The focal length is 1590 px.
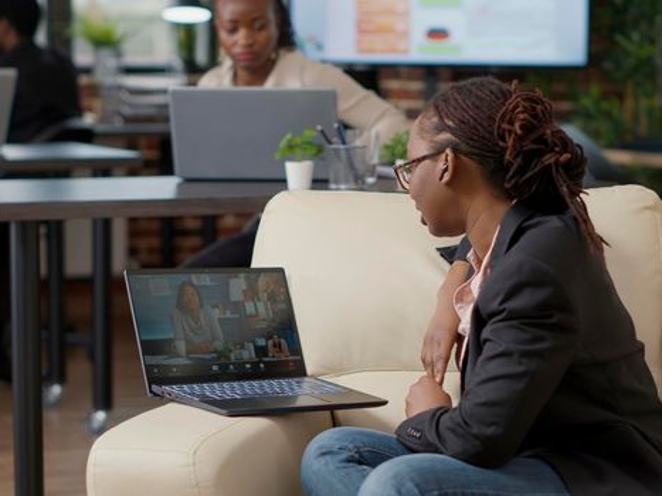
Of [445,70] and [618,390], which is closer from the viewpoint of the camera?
[618,390]

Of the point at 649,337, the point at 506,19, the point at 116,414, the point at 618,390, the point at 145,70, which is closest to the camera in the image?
the point at 618,390

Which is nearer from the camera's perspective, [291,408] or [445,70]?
[291,408]

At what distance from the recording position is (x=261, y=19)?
4496 mm

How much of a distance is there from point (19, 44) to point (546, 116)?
3964mm

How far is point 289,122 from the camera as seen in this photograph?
12.9ft

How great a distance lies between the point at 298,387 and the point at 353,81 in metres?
2.12

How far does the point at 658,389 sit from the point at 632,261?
23 centimetres

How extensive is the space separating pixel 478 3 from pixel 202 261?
6.89 ft

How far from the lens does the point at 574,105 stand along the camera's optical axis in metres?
6.51

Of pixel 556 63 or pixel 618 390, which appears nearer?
pixel 618 390

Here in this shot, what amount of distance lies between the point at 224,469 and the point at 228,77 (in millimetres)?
2401

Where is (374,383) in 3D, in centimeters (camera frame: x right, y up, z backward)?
(8, -24, -283)

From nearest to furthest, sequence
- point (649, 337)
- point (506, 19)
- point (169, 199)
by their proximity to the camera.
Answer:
point (649, 337) → point (169, 199) → point (506, 19)

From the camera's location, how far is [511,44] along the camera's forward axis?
19.4ft

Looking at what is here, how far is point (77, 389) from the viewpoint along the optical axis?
18.0 ft

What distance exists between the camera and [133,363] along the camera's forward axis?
599 centimetres

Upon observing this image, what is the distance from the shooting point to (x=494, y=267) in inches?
89.0

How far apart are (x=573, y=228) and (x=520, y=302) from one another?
0.52 ft

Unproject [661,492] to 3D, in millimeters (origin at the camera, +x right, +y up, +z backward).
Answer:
(472, -349, -2269)

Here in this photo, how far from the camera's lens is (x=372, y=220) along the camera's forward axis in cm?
298

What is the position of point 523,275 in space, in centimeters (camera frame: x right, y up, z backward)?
(27, -4, -219)

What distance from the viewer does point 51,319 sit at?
5290mm
